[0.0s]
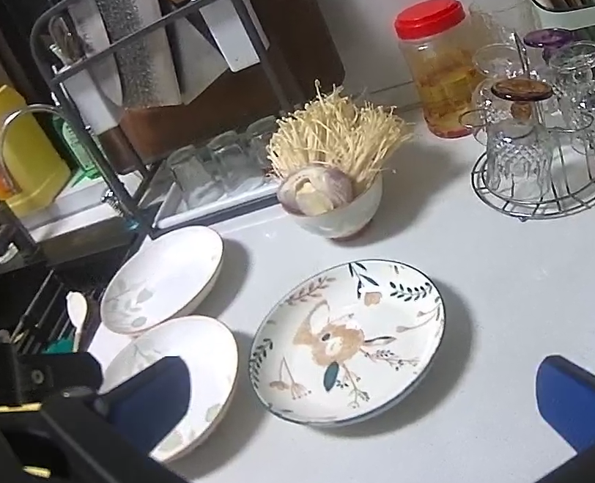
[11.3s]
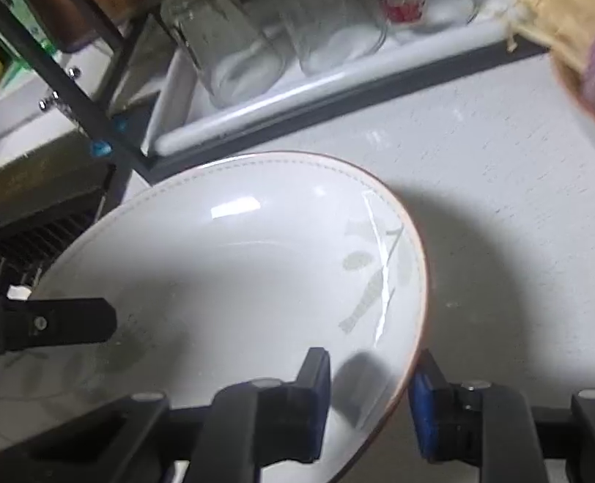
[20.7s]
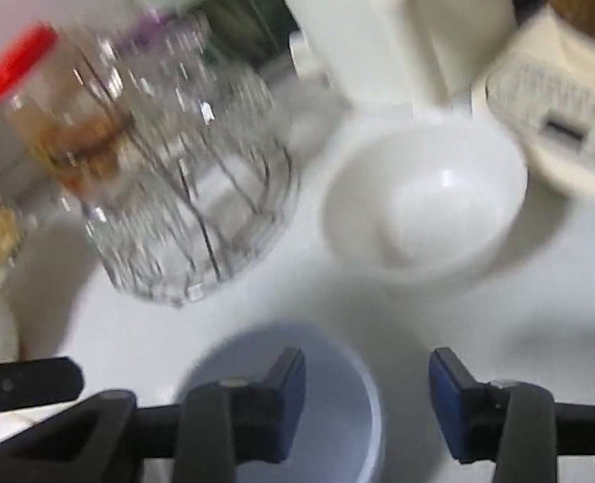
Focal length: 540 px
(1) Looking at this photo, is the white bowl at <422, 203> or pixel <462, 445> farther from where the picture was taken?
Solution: white bowl at <422, 203>
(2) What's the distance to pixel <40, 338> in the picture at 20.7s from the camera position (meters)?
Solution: 0.439
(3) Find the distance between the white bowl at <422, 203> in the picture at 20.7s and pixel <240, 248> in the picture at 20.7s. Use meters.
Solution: 0.132
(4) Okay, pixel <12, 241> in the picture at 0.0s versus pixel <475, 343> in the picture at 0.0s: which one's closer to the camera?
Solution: pixel <475, 343> in the picture at 0.0s
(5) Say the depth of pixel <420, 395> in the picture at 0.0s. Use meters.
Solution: 0.423
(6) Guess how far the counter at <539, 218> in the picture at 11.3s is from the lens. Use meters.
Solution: 0.232
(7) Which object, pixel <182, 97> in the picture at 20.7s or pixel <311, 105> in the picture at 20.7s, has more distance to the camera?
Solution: pixel <311, 105> in the picture at 20.7s
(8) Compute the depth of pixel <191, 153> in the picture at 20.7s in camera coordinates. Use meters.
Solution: 0.349
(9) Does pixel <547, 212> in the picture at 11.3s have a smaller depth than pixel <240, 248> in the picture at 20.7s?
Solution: Yes.
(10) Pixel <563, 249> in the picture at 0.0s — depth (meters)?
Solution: 0.467
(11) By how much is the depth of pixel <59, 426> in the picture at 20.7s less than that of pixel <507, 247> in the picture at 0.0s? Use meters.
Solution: 0.425
